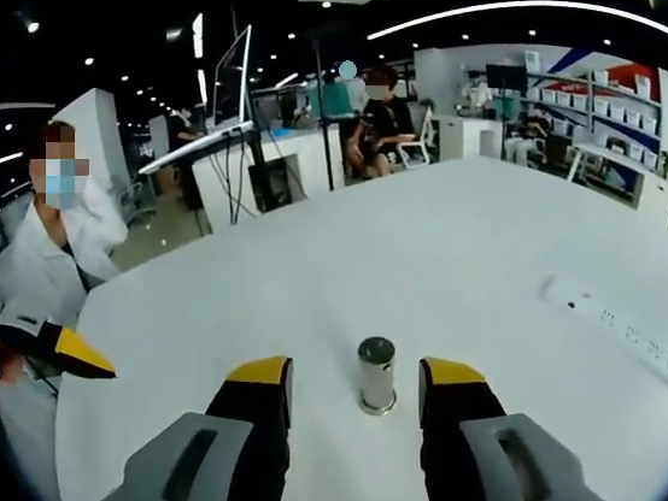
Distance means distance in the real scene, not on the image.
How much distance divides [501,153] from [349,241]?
12.346 ft

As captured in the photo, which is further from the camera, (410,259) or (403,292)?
(410,259)

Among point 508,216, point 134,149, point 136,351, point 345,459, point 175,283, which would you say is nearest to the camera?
point 345,459

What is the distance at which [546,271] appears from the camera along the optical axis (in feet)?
0.755

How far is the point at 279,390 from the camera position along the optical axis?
0.256ft

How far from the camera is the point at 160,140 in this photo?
3332 millimetres

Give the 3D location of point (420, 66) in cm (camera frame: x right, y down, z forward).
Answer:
(169.0, -367.4, 392.8)

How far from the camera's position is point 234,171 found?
171.6 centimetres

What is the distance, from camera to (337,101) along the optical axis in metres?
1.477

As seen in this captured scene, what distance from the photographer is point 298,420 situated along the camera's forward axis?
0.148 meters

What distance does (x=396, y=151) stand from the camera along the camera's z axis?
2.047m

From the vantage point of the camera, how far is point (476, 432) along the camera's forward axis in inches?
1.88

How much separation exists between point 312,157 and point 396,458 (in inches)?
78.70

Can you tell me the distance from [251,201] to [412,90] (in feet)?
13.867

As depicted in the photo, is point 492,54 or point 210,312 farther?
point 492,54

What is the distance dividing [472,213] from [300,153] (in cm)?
171.8

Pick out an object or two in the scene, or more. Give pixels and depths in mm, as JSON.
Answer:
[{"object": "monitor", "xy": [234, 78], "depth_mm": 474}]

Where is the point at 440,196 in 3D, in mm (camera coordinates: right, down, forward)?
(205, -103, 456)
